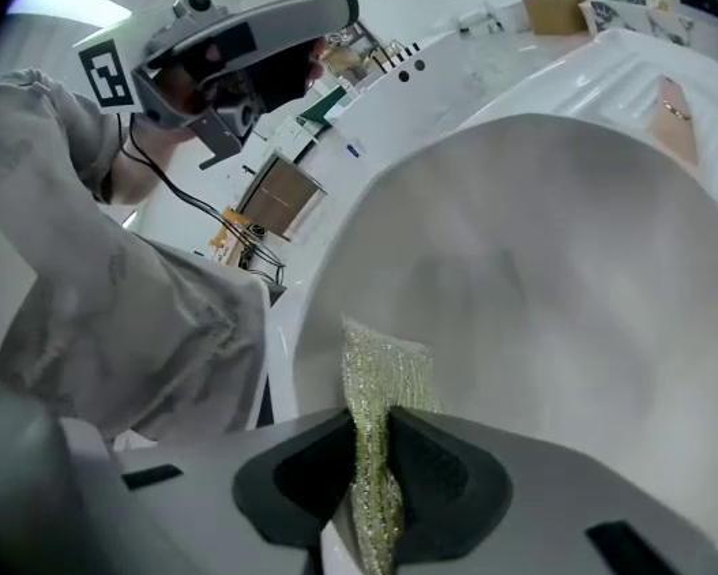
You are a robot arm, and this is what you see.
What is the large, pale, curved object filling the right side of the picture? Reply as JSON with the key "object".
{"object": "sink basin"}
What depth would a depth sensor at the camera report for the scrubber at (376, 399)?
~9.4 cm
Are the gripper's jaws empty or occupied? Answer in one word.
Occupied
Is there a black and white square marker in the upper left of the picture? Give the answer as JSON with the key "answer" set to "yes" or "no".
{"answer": "yes"}
